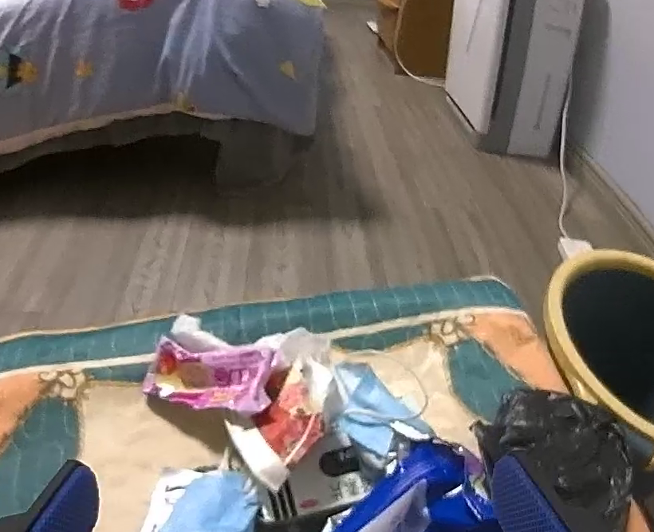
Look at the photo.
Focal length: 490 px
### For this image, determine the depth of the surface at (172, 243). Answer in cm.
87.4 cm

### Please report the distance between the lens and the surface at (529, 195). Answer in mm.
1081 mm

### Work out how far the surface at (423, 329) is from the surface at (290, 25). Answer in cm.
63.2 cm

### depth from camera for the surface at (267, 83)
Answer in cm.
83.4 cm

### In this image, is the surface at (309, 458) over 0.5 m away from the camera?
nope

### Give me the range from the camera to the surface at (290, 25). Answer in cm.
79.0 cm

